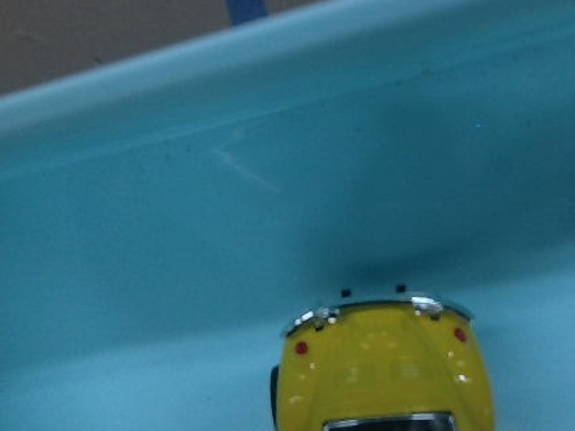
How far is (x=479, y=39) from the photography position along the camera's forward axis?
0.159m

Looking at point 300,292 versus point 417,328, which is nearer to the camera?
point 417,328

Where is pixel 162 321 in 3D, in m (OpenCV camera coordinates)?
(-0.038, 0.033, 0.201)

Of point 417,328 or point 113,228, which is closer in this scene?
point 417,328

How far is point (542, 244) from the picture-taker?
0.168m

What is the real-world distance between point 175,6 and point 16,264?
93mm

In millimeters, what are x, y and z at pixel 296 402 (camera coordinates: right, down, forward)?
(2, 41, 142)

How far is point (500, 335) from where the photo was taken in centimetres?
17.7

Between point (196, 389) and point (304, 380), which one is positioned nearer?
point (304, 380)

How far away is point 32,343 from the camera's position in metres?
0.214

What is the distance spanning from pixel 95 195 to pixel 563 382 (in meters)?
0.145

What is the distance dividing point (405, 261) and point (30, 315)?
120mm

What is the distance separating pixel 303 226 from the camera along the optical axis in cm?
18.2

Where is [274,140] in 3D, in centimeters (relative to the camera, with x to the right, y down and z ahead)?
(-0.3, -2.0, 17.8)

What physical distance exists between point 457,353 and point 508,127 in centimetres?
5.9

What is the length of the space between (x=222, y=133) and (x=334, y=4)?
0.045 metres

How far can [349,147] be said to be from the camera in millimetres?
173

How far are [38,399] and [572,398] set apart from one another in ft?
0.554

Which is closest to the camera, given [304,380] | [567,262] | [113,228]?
[304,380]

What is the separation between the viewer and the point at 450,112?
165 millimetres

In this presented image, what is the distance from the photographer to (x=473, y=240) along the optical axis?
172 millimetres

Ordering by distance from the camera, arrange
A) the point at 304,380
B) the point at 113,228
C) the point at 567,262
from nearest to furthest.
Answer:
the point at 304,380 < the point at 567,262 < the point at 113,228

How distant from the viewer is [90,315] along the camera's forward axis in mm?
206
